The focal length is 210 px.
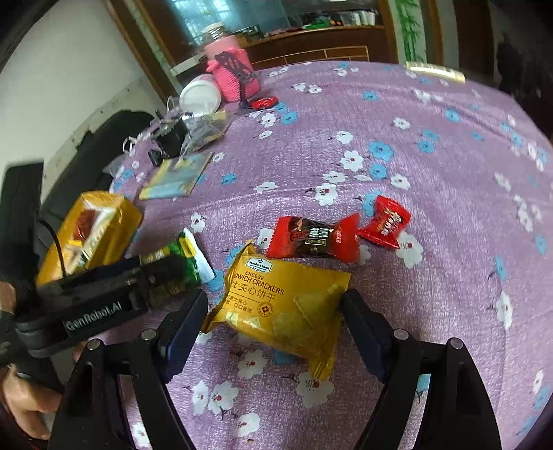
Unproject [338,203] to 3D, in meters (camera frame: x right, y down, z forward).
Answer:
(0.051, -0.024, 0.161)

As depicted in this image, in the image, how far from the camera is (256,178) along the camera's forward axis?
0.696 feet

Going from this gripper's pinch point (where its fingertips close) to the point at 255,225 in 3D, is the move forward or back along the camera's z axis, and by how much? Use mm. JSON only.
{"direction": "forward", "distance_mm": 46}

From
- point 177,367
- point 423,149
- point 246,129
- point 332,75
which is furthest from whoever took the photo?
point 332,75

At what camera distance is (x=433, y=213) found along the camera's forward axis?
13.2cm

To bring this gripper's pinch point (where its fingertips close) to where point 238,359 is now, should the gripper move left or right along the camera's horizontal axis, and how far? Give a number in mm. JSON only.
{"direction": "left", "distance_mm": 23}

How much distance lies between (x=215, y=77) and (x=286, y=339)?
0.446 m

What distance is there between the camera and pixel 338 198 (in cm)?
16.3

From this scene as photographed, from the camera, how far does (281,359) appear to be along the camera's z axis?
116 mm

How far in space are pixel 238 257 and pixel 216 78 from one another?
39.4 centimetres

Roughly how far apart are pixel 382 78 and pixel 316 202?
321 mm

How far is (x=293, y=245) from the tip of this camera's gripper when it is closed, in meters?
0.035

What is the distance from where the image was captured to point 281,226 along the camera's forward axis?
163mm

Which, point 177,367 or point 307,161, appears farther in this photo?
point 307,161

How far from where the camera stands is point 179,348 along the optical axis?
0.073m

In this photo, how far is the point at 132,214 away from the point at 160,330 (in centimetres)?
21.3

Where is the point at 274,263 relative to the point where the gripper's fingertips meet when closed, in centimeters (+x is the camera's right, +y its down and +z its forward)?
(-0.1, -2.0, -1.0)

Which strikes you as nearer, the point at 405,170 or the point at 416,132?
the point at 405,170

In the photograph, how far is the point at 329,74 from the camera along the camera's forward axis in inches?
12.60

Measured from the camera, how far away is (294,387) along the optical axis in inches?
4.07

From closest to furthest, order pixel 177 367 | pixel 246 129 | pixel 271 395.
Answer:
pixel 177 367
pixel 271 395
pixel 246 129

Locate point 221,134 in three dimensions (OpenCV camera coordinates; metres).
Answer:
(-0.079, -0.149, 0.287)

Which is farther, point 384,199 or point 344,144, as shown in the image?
point 344,144

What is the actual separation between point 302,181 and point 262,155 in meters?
0.073

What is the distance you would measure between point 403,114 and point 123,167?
476 mm

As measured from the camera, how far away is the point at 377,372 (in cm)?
6.2

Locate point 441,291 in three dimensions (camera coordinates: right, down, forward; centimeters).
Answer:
(10.9, 3.7, 10.3)
